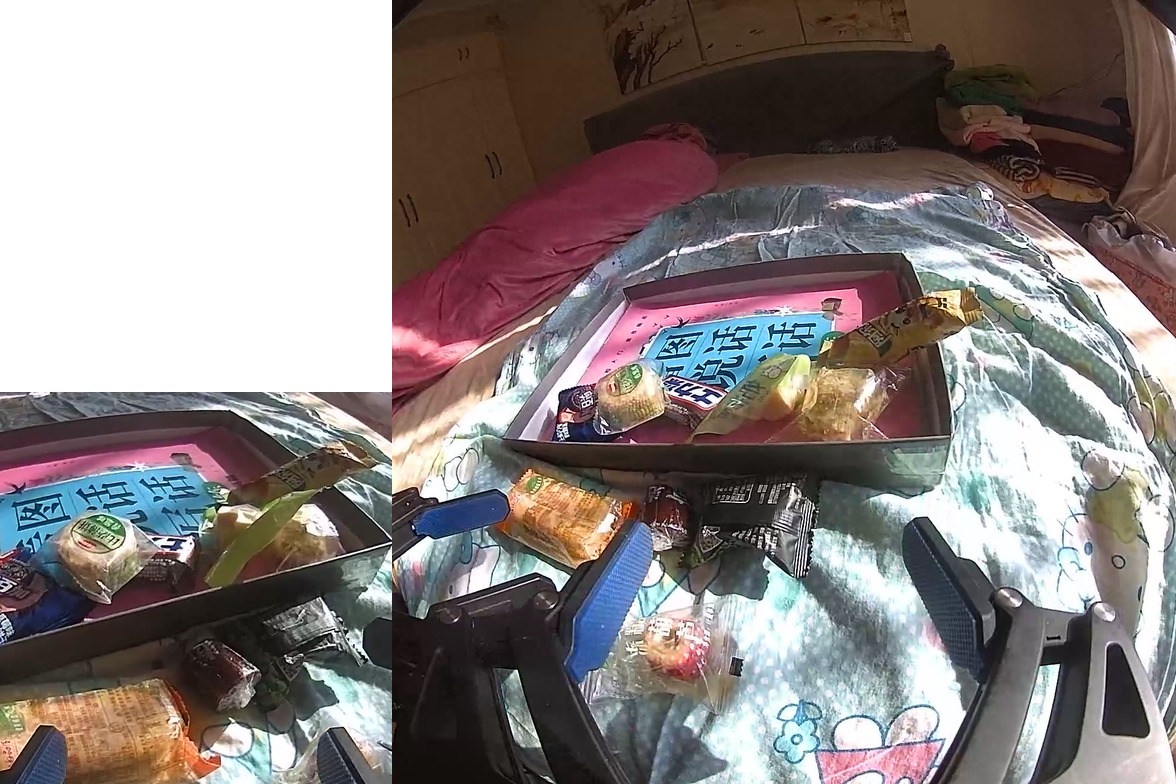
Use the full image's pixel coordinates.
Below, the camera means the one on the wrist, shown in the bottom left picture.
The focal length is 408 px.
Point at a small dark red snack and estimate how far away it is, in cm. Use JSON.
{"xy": [220, 671], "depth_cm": 18.1}
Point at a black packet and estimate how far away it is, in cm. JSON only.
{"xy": [300, 628], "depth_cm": 20.3}
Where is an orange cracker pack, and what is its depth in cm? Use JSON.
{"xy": [80, 740], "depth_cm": 14.3}
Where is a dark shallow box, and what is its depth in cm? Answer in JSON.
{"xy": [132, 628], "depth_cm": 18.2}
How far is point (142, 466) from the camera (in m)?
0.321
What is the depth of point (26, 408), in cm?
39.4
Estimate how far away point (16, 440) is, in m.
0.295
